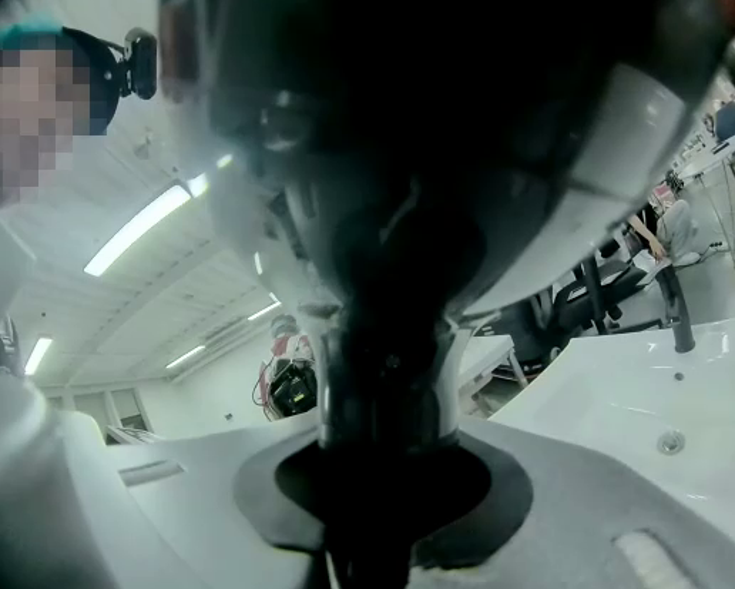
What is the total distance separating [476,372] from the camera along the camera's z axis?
2.608ft

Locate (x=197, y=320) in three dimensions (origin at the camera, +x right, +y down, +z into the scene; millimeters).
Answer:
(-3178, 453, 3482)

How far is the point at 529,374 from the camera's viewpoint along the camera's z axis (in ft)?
3.651

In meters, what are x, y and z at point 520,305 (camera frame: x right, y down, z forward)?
(0.925, 0.065, 1.117)

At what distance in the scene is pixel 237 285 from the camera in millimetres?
3342

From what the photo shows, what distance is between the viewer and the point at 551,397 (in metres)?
0.370

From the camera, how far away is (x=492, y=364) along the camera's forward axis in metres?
0.818

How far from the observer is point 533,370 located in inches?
43.34

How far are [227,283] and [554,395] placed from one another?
12.649ft

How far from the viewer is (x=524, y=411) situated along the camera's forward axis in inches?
15.61

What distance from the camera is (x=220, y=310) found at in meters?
3.630

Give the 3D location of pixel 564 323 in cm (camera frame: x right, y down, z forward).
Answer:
(90.1, 12.7, 75.3)

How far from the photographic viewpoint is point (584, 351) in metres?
0.398
